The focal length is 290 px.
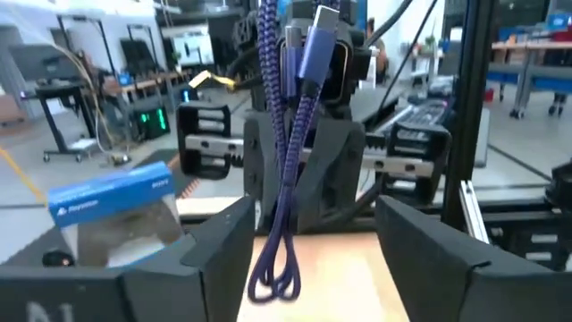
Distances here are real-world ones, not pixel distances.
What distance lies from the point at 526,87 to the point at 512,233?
14.782ft

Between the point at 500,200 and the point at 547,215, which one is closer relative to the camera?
the point at 547,215

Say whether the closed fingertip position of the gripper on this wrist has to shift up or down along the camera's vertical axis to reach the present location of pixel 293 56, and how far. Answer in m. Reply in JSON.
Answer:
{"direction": "up", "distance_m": 0.059}

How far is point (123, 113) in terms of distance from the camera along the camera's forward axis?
421.6 centimetres

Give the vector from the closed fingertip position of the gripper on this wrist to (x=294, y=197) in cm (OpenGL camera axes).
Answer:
(-0.7, 0.3, -2.7)

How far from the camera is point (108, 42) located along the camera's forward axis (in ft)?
15.246

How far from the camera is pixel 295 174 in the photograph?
123mm

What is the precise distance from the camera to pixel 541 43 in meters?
3.406

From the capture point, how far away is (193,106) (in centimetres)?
19.8

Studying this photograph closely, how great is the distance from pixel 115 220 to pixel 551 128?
15.204ft

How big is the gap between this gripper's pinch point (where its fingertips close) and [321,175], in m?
0.052

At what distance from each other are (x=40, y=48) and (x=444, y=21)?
5523mm

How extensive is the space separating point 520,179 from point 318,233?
2617 mm

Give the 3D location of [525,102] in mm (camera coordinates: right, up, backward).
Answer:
(3285, 846, -3953)

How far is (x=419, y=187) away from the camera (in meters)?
0.198

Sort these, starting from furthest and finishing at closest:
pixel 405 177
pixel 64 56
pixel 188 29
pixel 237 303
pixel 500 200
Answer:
pixel 188 29 > pixel 64 56 > pixel 500 200 > pixel 405 177 > pixel 237 303

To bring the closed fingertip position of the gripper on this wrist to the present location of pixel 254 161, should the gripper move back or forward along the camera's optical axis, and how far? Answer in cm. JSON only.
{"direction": "forward", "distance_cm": 8.2}

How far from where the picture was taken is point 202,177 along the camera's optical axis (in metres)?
0.224

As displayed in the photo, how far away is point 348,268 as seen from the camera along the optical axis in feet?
1.643

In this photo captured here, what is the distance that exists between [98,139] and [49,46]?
48.62 inches

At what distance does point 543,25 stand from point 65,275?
536.8 centimetres

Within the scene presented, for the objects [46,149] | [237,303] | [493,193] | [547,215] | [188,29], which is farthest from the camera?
[188,29]

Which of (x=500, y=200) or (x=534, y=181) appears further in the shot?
(x=534, y=181)

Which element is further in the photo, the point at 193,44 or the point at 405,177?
the point at 193,44

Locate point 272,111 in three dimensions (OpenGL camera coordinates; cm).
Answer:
(-0.7, 2.1, -11.7)

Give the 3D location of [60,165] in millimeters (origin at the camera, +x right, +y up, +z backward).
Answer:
(-2856, -17, -3586)

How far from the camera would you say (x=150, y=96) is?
4914mm
